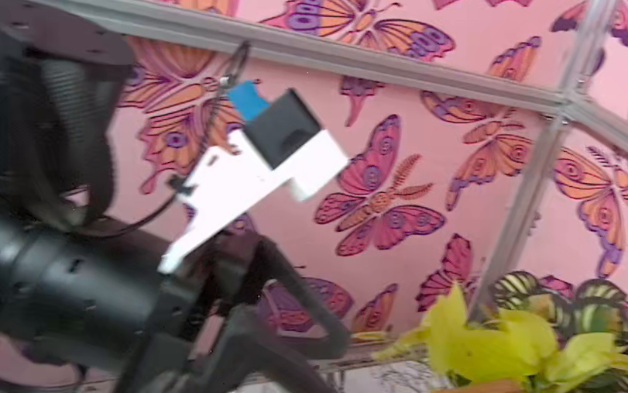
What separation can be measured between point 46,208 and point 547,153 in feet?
2.32

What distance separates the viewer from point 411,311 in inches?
34.76

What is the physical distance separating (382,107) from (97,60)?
0.48 meters

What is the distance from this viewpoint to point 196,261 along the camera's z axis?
270mm

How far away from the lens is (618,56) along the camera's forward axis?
66.6 centimetres

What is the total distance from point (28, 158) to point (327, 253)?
552mm

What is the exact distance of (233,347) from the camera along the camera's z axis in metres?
0.22

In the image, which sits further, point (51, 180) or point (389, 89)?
point (389, 89)

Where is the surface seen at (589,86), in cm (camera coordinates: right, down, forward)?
(41.9, -15.3, 71.6)

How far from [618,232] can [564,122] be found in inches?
6.91

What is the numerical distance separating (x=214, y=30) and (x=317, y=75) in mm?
130

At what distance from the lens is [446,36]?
64.9 centimetres

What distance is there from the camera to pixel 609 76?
68.2 cm

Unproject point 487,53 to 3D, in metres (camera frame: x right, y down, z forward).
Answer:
(0.240, -0.185, 0.680)

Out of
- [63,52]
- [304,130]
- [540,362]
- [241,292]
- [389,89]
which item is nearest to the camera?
[63,52]

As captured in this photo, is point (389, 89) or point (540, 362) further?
point (389, 89)

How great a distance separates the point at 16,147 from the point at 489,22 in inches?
22.85

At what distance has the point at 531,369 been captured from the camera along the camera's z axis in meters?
0.43

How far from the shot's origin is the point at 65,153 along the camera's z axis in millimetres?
241

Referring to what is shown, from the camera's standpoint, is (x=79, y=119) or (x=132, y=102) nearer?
(x=79, y=119)

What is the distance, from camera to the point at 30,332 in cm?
26.0

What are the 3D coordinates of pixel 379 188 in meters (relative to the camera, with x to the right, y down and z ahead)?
(0.095, -0.012, 0.738)

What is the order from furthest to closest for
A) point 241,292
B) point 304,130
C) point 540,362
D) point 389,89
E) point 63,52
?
point 389,89, point 540,362, point 241,292, point 304,130, point 63,52
